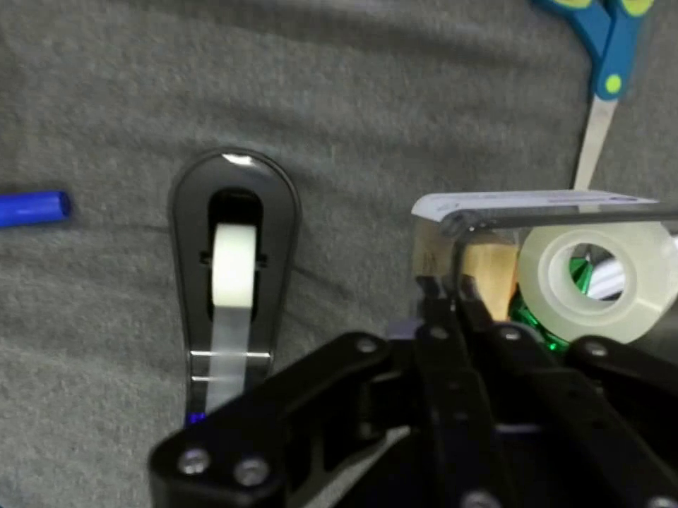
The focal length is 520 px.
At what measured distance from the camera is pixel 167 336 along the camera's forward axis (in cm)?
32.7

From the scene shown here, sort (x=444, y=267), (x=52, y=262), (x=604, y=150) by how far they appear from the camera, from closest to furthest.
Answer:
(x=444, y=267) < (x=52, y=262) < (x=604, y=150)

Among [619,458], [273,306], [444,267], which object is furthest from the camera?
[273,306]

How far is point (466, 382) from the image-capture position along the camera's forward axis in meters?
0.098

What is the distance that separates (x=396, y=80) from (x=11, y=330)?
27.0 centimetres

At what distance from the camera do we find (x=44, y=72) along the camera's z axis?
0.277 m

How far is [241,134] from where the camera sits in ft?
0.984

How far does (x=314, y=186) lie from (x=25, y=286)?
177mm

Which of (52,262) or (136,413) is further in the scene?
(136,413)

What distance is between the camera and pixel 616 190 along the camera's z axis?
0.343 metres

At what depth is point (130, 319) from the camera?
1.052 ft

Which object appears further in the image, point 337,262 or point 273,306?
point 337,262

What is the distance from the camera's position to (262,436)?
0.296 feet

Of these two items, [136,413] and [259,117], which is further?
[136,413]

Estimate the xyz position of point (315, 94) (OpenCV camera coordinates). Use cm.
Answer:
(-1.4, -9.2, 30.0)

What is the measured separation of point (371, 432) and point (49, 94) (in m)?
0.259

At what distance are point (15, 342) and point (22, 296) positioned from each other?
0.030 m

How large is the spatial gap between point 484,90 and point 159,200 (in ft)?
0.668

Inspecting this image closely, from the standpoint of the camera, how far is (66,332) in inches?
12.48

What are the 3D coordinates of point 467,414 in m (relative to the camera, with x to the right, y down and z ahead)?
(0.022, 0.028, 0.089)

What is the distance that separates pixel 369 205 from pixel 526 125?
111mm

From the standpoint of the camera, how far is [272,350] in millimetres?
290

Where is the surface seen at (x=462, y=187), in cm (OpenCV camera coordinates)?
(7.9, -4.3, 33.0)
